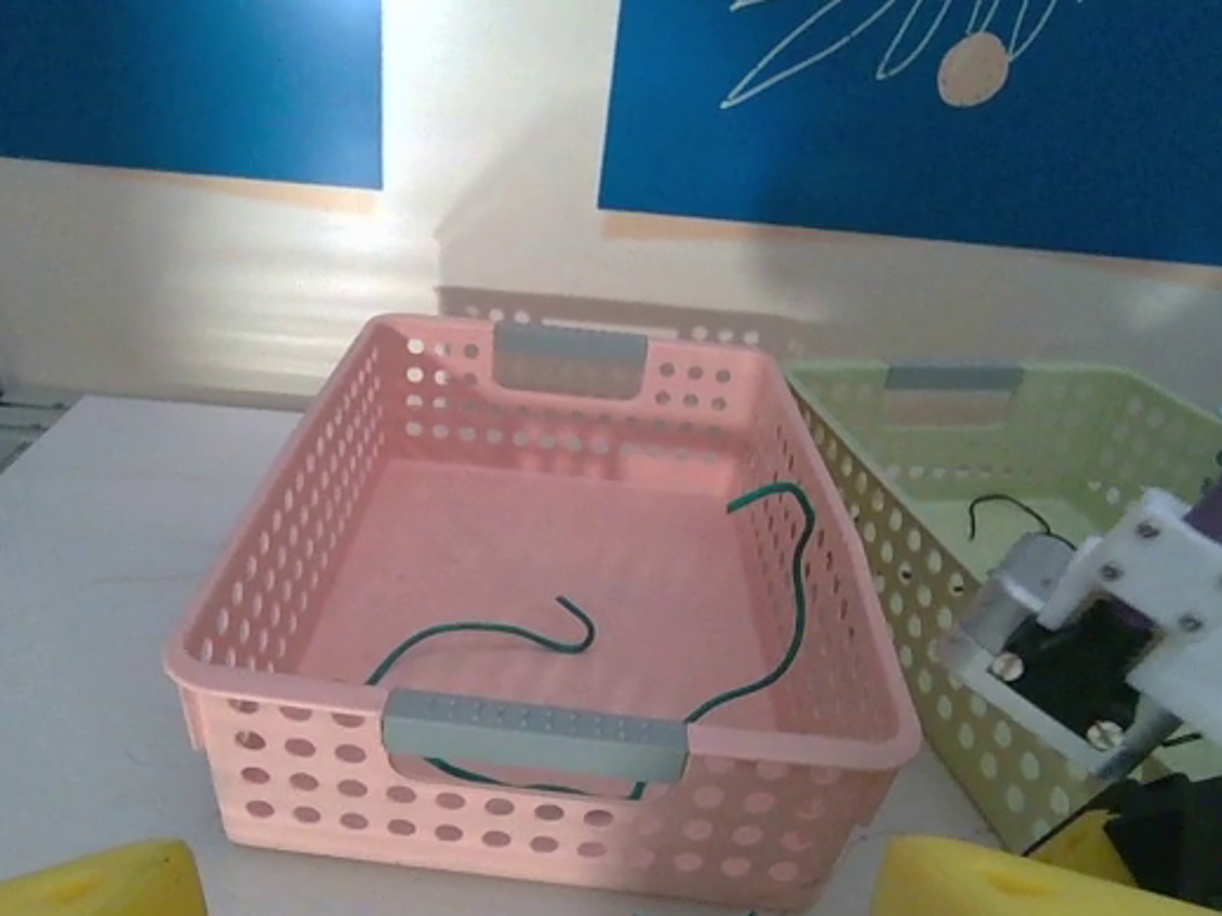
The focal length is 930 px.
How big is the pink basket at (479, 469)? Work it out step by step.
Physical size ≈ 20.7 cm
Edge pixels: (217, 563), (887, 644)
Apparent size = √((887 - 217)² + (644 - 563)²) = 675 px
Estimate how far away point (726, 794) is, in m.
0.26
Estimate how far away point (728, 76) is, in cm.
48.8
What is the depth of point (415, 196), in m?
0.53
